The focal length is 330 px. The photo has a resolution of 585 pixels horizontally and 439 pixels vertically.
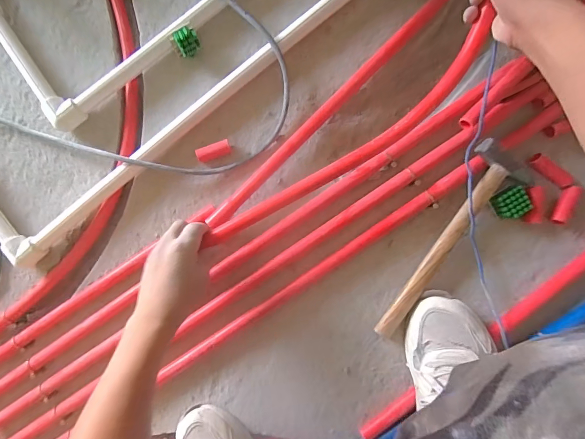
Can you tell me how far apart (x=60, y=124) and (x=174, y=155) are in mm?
177

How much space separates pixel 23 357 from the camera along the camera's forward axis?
48.5 centimetres

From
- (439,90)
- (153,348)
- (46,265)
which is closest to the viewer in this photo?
(153,348)

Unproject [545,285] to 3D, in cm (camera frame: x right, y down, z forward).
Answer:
(36.8, 9.8, 54.3)

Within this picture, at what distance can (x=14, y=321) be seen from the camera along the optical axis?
1.589ft

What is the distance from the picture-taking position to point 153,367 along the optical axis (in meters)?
0.348

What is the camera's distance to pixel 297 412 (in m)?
0.521

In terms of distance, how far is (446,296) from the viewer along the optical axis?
20.20 inches

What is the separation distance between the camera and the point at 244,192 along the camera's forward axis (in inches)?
19.13

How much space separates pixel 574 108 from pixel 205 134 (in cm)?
42.8

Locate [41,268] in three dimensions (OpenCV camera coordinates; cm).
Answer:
(-40.2, 7.8, 49.0)

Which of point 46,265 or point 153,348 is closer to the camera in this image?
point 153,348

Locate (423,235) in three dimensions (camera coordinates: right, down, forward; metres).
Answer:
(0.192, 0.024, 0.528)

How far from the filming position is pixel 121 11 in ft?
1.676

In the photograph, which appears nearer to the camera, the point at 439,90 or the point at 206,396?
the point at 439,90

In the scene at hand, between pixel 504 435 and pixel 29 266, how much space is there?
23.61 inches

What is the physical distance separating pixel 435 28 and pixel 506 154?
22.2 cm

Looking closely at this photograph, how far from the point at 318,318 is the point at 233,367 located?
15.2 cm

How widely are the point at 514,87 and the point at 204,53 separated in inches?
17.33

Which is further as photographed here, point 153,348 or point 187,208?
point 187,208

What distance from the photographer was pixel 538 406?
13.0 cm

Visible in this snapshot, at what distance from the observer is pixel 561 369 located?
133 millimetres

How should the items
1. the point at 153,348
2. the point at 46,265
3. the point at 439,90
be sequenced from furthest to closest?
the point at 46,265 → the point at 439,90 → the point at 153,348
